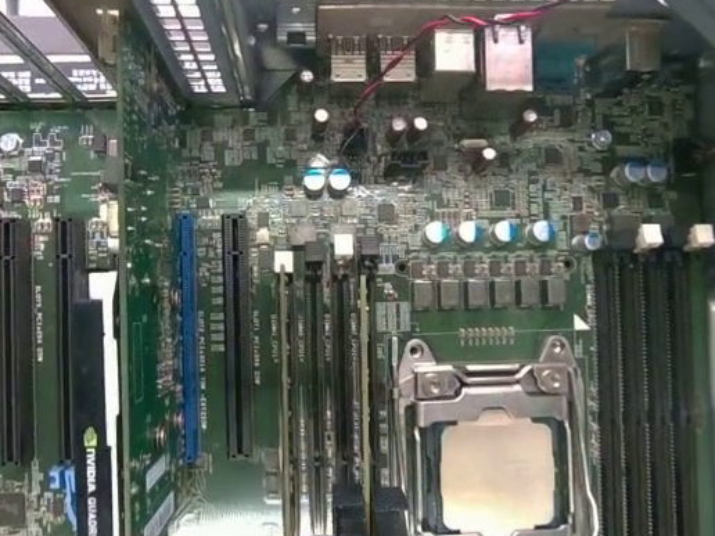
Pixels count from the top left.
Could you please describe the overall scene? The image looks down into an open computer case containing a densely populated green motherboard. A metal-framed processor sits at the lower right with memory slots on either side, while long expansion slots and a graphics card occupy the left. A twisted red and black wire runs across the ports at the top.
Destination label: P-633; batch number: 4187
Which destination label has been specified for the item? P-633
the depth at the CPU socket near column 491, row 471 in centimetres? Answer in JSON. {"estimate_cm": 20.4}
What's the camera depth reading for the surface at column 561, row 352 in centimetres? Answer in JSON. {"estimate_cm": 21.7}
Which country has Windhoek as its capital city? Windhoek is the capital city of Namibia.
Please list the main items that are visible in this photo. The photo shows a green circuit board with a processor in its socket, memory modules and slots, expansion slots, capacitors, a graphics card and a red and black wire.
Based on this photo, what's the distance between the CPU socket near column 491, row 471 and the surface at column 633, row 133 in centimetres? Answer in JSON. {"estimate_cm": 14.6}
